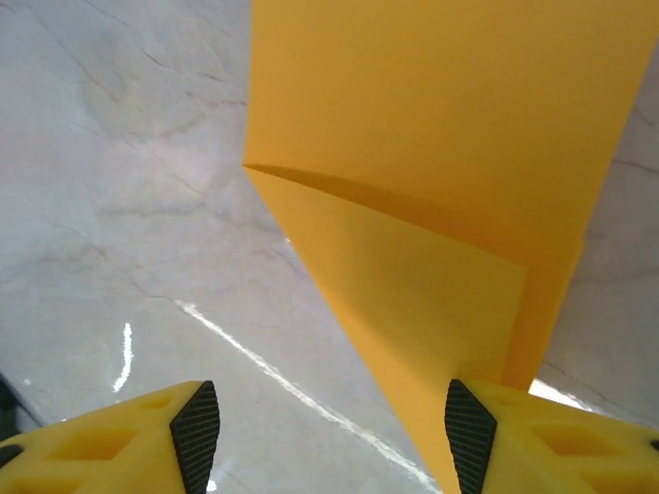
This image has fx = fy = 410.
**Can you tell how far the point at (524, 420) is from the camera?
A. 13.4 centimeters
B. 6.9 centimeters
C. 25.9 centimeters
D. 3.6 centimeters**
B

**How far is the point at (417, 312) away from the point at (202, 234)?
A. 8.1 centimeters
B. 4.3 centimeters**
A

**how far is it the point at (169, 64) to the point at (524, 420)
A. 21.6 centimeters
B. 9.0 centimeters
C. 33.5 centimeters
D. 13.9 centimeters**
D

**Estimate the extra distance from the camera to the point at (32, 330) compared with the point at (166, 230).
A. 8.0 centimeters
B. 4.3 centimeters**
A

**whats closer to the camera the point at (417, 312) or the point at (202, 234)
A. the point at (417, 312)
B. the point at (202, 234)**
A

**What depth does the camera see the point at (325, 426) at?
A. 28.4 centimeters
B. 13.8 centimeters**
B

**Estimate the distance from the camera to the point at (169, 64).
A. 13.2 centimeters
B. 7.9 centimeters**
A

